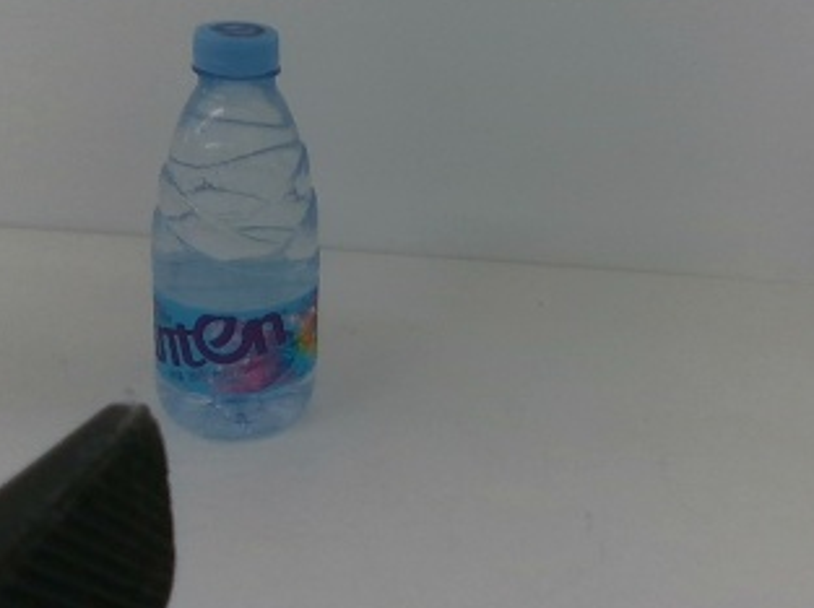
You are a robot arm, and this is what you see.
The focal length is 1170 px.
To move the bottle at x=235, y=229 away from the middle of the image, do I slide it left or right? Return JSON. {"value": "left"}
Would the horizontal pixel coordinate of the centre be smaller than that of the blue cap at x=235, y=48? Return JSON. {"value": "no"}
